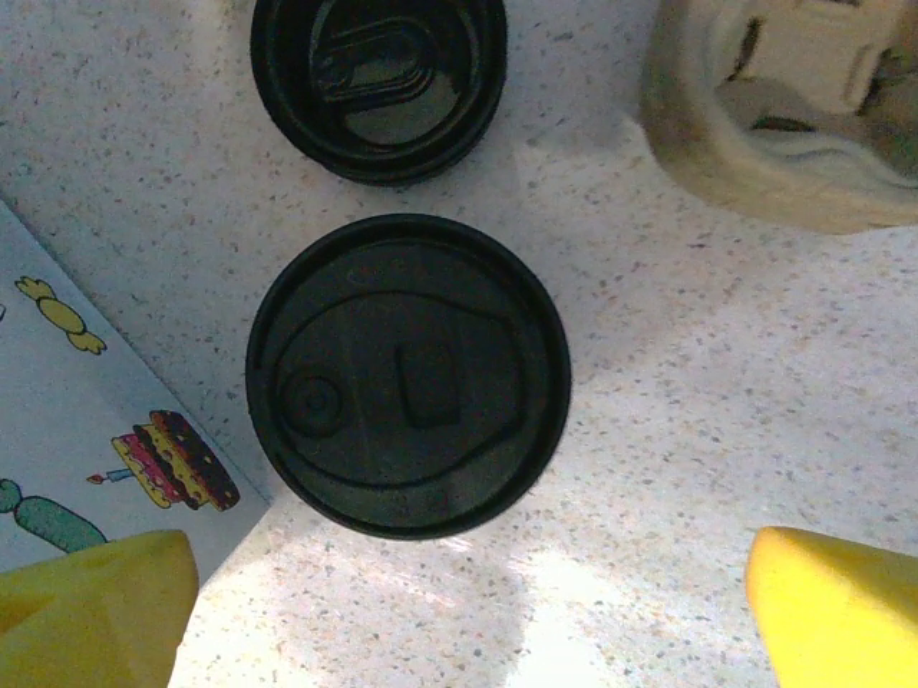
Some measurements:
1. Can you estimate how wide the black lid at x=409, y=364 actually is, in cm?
About 8 cm
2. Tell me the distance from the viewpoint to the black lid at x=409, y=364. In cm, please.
About 14 cm
